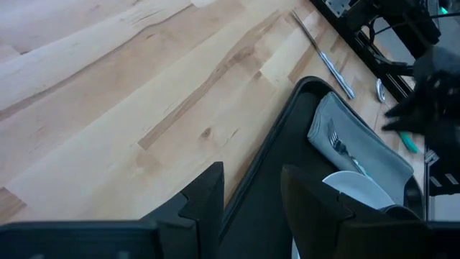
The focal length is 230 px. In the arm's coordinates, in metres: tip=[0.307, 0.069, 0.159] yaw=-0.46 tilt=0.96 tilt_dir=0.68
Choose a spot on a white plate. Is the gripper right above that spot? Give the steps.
White plate: pixel (348, 182)
Where the gripper would land: (162, 216)
Error right in the picture: about 0.277 m
Error up in the picture: about 0.067 m
Picture right, in the arm's axes = (cos(yaw), sin(yaw)) = (cos(-0.46), sin(-0.46)) = (0.896, -0.444)
Picture up, in the arm's axes = (-sin(yaw), cos(yaw)) = (0.444, 0.896)
Move = error right * picture right + error up * picture up = 0.277 * (0.896, -0.444) + 0.067 * (0.444, 0.896) = (0.278, -0.063) m
Goal = tip + move = (0.307, 0.069) + (0.278, -0.063) = (0.585, 0.006) m
Length of the move = sqrt(0.278^2 + (-0.063)^2) = 0.285 m
Lined up (within 0.02 m)? 0.285 >= 0.02, so no
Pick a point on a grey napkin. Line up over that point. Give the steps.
Grey napkin: pixel (389, 169)
Where the gripper would land: (162, 216)
Error right in the picture: about 0.414 m
Error up in the picture: about 0.110 m
Picture right, in the arm's axes = (cos(yaw), sin(yaw)) = (cos(-0.46), sin(-0.46)) = (0.896, -0.444)
Picture up, in the arm's axes = (-sin(yaw), cos(yaw)) = (0.444, 0.896)
Move = error right * picture right + error up * picture up = 0.414 * (0.896, -0.444) + 0.110 * (0.444, 0.896) = (0.420, -0.085) m
Goal = tip + move = (0.307, 0.069) + (0.420, -0.085) = (0.727, -0.016) m
Length of the move = sqrt(0.420^2 + (-0.085)^2) = 0.429 m
Lined up before moving (within 0.02 m)? 0.429 >= 0.02, so no
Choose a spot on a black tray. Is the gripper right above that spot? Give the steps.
Black tray: pixel (256, 236)
Where the gripper would land: (162, 216)
Error right in the picture: about 0.112 m
Error up in the picture: about -0.015 m
Picture right, in the arm's axes = (cos(yaw), sin(yaw)) = (cos(-0.46), sin(-0.46)) = (0.896, -0.444)
Picture up, in the arm's axes = (-sin(yaw), cos(yaw)) = (0.444, 0.896)
Move = error right * picture right + error up * picture up = 0.112 * (0.896, -0.444) + (-0.015) * (0.444, 0.896) = (0.094, -0.063) m
Goal = tip + move = (0.307, 0.069) + (0.094, -0.063) = (0.401, 0.006) m
Length of the move = sqrt(0.094^2 + (-0.063)^2) = 0.113 m
Lined up (within 0.02 m)? 0.113 >= 0.02, so no
